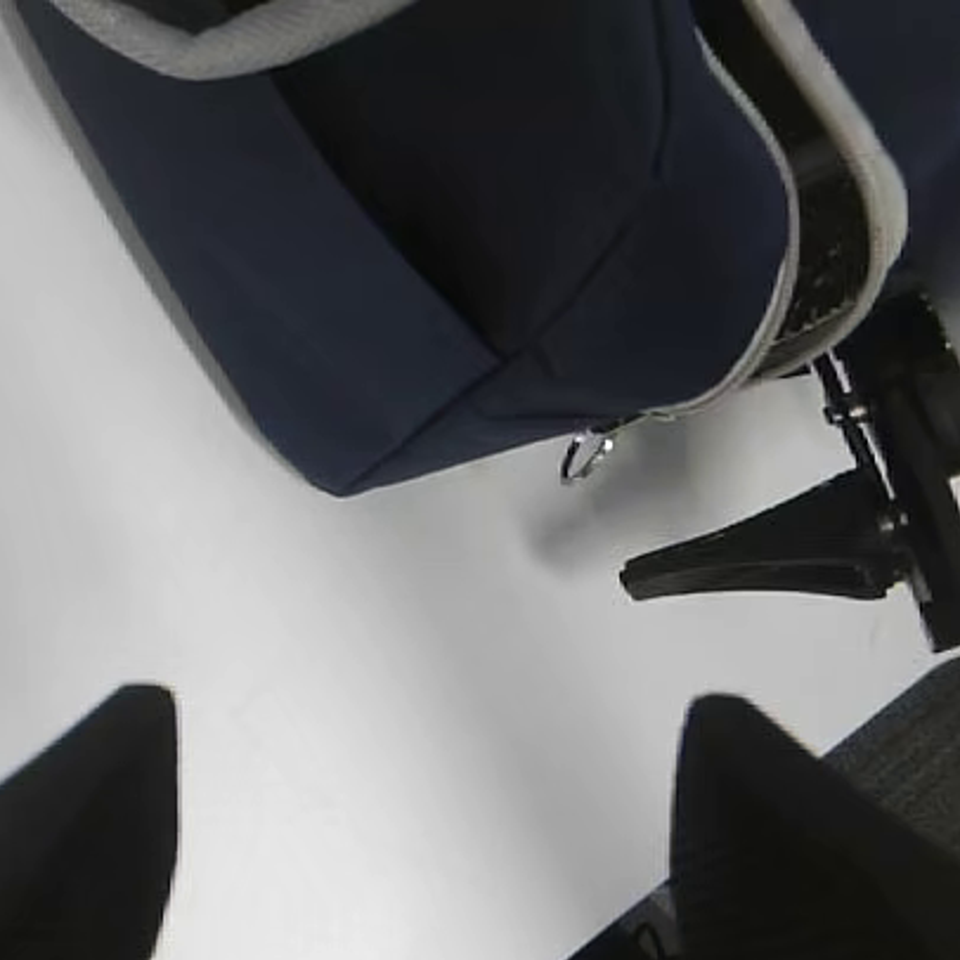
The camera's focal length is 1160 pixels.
Depth-wise, along the approach, the bag at pixel (493,213) lies in front of the fingers by 13.2 cm.
The TCP, moving up or down in the tool frame to center on the bag at pixel (493,213), needs to go 5.2 cm up.
Compared with the jaws, the bag at pixel (493,213) is off to the right.
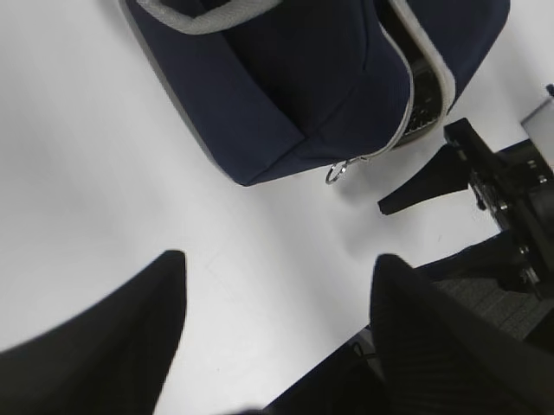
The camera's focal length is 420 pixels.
Depth-wise, along the approach, the lunch bag at pixel (286,87) lies in front of the fingers by 14.6 cm.
The TCP, moving up or down in the tool frame to center on the lunch bag at pixel (286,87), needs to go 4.5 cm up.
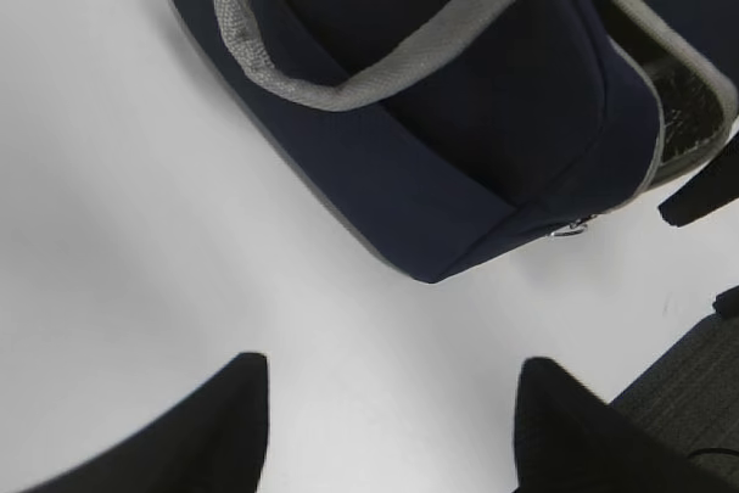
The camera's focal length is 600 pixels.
Depth-wise, along the approach, the bag at pixel (463,121) lies in front of the fingers by 12.1 cm.
The TCP, moving up or down in the tool frame to center on the bag at pixel (463,121), needs to go 4.9 cm up.
